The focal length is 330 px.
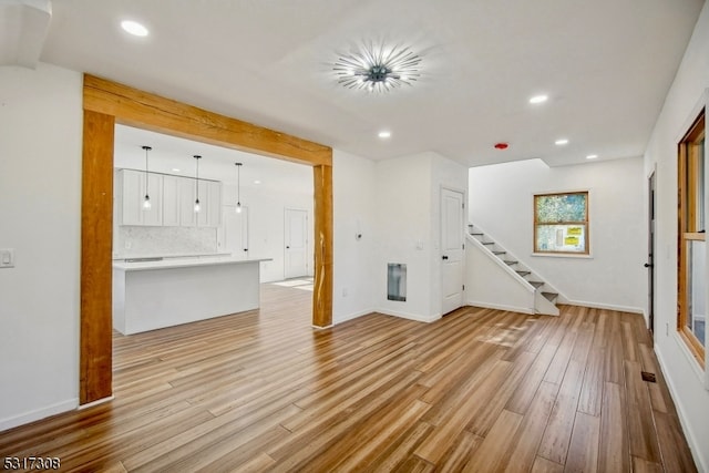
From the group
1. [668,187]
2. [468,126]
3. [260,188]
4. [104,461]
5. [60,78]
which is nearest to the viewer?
[104,461]

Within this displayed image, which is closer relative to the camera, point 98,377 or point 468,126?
point 98,377

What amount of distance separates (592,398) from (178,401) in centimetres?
331

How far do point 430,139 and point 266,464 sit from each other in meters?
3.82

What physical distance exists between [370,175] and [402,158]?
0.61 metres

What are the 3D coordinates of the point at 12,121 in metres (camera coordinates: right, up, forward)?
(-2.33, 0.78, 2.22)

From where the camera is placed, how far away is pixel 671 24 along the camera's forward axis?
75.7 inches

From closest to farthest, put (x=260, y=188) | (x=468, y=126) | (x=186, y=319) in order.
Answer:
(x=468, y=126), (x=186, y=319), (x=260, y=188)

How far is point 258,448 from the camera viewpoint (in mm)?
2012

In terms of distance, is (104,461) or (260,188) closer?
(104,461)

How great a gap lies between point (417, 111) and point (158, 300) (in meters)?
4.16

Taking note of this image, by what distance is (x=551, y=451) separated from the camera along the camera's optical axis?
1.99 m

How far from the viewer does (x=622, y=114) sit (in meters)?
3.37

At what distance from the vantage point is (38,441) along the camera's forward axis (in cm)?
206

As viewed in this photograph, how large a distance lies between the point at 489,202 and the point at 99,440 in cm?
697

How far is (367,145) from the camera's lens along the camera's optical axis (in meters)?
4.62

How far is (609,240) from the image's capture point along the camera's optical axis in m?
5.67

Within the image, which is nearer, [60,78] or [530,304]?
[60,78]

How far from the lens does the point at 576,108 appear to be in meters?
3.18

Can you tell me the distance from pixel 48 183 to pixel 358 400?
2.82m

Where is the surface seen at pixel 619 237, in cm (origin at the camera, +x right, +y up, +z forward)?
(455, -2, 559)

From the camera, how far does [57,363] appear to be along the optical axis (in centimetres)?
238

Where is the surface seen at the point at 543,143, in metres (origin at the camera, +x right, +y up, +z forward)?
(2.56, 1.26, 4.42)
